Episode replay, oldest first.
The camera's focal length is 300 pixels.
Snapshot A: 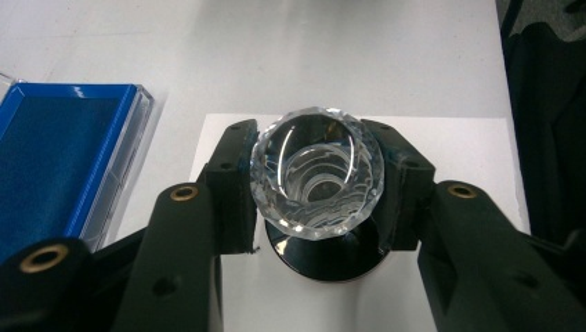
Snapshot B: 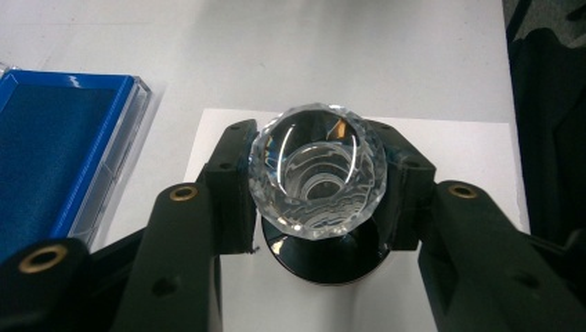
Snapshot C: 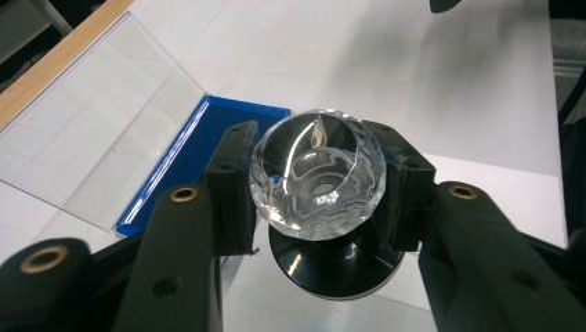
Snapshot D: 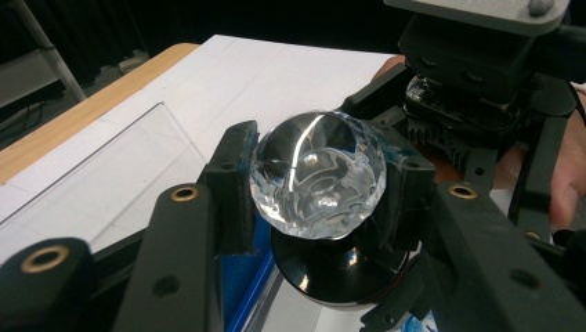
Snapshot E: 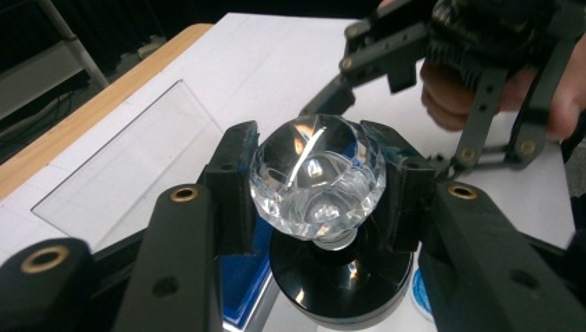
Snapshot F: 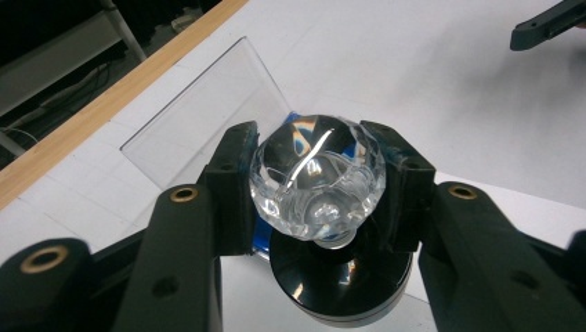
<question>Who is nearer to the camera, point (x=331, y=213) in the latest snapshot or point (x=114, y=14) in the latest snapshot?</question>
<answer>Point (x=331, y=213) in the latest snapshot</answer>
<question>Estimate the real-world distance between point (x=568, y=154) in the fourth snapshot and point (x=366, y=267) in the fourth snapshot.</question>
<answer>About 10.0 cm</answer>
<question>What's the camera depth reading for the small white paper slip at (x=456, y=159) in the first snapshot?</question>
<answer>About 13.2 cm</answer>
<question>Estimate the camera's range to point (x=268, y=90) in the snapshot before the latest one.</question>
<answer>About 38.3 cm</answer>
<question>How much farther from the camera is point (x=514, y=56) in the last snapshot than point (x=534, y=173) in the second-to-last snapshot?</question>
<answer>7.4 cm</answer>
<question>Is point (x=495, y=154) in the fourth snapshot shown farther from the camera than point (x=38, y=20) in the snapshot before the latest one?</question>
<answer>No</answer>
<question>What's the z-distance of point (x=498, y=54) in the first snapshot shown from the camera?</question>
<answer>About 14.8 cm</answer>
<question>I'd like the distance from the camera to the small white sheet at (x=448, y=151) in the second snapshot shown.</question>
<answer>About 13.3 cm</answer>
